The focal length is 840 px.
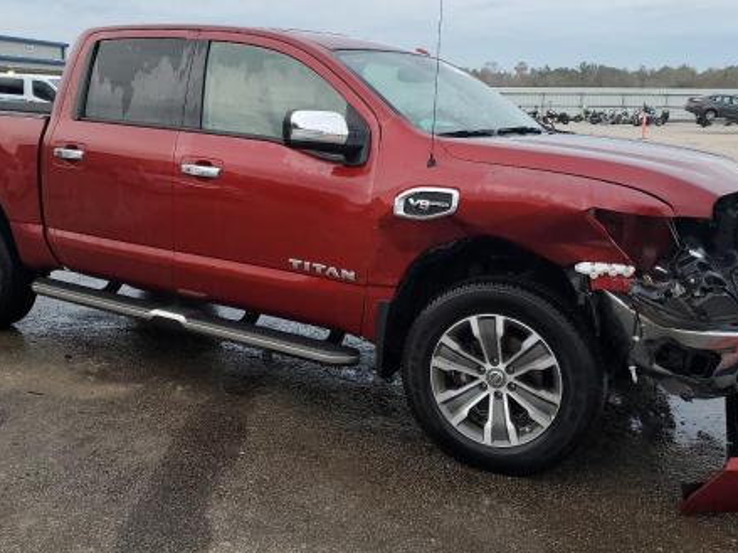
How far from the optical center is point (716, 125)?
2173 inches

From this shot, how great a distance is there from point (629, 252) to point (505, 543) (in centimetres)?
124

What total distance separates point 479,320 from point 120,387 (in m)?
2.21

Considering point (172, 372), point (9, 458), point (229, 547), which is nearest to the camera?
point (229, 547)

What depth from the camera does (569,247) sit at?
344 centimetres

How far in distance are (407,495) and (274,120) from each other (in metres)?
1.93

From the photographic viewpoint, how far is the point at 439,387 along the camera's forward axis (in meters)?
3.81

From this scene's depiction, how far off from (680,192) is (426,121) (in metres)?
1.28

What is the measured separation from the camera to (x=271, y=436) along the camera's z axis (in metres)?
4.13

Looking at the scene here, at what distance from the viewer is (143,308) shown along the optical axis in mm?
4608

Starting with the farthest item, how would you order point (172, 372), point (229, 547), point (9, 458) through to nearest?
point (172, 372), point (9, 458), point (229, 547)

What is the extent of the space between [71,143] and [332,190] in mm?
1841

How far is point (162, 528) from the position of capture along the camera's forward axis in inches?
127

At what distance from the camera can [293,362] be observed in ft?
17.5

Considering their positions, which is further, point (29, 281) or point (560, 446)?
point (29, 281)

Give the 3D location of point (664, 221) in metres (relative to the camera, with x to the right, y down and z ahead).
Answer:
(1.19, -0.23, 3.42)

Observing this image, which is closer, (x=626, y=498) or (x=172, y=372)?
(x=626, y=498)

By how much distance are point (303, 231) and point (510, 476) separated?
4.81 feet

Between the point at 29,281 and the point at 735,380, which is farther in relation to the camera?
the point at 29,281

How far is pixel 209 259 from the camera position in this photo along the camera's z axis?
4.39 meters

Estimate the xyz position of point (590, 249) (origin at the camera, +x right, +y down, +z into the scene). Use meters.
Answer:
(0.89, -0.11, 3.39)

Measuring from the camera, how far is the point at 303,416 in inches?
174

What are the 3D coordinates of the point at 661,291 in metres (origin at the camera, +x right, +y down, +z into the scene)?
(1.15, 0.06, 3.36)
